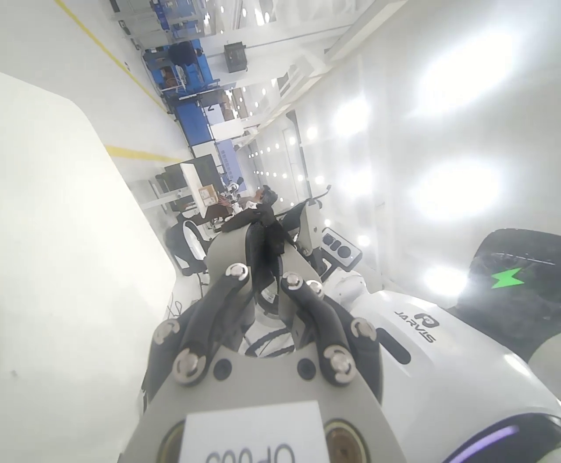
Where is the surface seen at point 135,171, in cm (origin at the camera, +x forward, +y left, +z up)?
(234.5, 160.9, 70.0)

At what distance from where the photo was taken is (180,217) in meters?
2.91

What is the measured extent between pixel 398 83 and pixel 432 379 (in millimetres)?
5069

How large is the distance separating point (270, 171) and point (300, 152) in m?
1.26

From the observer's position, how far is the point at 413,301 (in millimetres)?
406

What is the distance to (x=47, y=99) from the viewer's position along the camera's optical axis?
1.413 ft

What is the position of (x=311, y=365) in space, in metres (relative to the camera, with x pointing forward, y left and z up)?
(0.065, -0.014, -0.045)

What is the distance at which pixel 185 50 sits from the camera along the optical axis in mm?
4597

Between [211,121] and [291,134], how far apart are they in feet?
8.89

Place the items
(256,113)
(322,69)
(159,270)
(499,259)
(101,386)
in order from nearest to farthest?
(101,386)
(499,259)
(159,270)
(322,69)
(256,113)

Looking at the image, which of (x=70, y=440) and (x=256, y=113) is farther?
(x=256, y=113)

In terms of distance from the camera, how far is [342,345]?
0.220 ft

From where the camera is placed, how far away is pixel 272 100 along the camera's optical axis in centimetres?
653.4

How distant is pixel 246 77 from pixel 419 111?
4369 mm

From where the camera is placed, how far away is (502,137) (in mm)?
2768

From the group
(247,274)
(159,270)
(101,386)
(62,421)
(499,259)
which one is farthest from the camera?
(159,270)

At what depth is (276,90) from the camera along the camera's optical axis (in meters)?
6.42

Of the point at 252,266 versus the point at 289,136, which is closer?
the point at 252,266

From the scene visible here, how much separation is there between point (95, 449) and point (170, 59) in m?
6.48

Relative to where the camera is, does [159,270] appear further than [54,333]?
Yes

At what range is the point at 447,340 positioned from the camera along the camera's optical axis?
1.050 ft

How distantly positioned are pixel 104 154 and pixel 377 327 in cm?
82.6

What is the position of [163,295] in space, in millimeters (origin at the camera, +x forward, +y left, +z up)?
(603, 329, -201)
